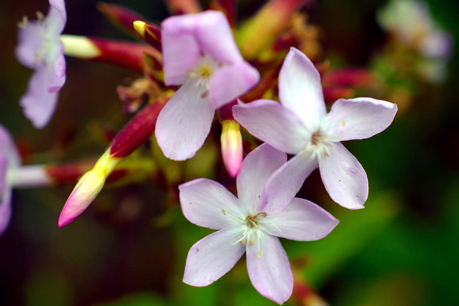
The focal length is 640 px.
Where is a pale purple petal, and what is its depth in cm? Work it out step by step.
Location: (301, 89)
Edges: (290, 47), (314, 131)
Size in the image = sqrt((314 - 290)^2 + (131 - 47)^2) = 87 px
Actual size: about 1.3 cm
Depth = focal length * actual size / size in the image = 640 * 1.3 / 87 = 9.6 cm
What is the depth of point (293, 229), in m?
0.10
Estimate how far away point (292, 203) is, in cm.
10.0
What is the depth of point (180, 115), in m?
0.10
